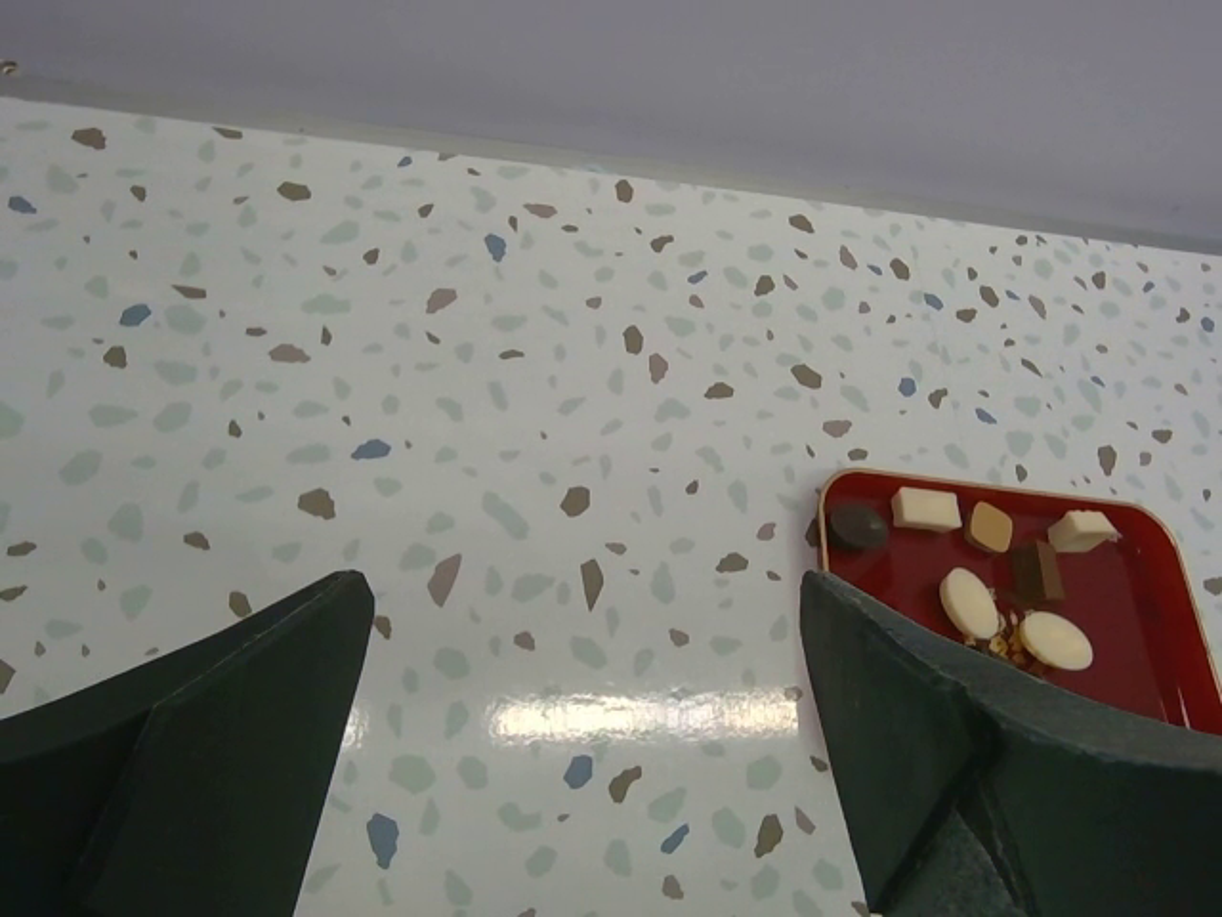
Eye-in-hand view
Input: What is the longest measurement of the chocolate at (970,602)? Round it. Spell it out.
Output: four centimetres
